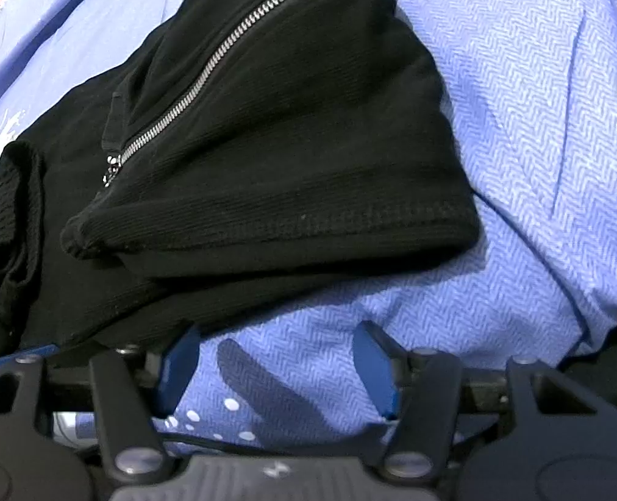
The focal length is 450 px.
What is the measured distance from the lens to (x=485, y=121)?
124 mm

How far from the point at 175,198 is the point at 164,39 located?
99 mm

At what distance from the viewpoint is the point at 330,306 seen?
0.142 metres

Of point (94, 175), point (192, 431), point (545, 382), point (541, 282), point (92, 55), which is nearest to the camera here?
point (545, 382)

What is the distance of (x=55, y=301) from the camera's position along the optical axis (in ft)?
0.781

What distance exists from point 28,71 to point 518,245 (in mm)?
660

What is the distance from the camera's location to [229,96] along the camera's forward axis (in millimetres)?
152

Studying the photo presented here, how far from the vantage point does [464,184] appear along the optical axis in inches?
4.49

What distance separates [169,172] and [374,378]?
4.46 inches

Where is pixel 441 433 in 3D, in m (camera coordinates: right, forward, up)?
(0.021, 0.066, -0.029)

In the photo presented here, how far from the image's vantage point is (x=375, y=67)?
0.436 ft

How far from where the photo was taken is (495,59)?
0.411 ft

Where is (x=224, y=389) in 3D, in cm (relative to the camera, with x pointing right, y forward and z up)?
(-2.9, 15.6, -5.0)

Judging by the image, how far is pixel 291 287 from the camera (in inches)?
5.63

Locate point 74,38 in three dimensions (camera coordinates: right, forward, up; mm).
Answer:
(-274, 442, 249)

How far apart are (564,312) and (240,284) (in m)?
0.103

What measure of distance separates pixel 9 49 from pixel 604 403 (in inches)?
31.40

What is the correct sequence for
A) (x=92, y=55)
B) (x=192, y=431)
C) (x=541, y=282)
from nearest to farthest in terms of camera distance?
(x=541, y=282)
(x=192, y=431)
(x=92, y=55)

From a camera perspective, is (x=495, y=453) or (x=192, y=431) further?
(x=192, y=431)

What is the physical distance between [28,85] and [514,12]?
58.7 centimetres

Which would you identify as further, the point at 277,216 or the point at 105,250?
the point at 105,250

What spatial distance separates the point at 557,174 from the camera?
0.353 ft

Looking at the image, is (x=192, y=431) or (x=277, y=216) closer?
(x=277, y=216)
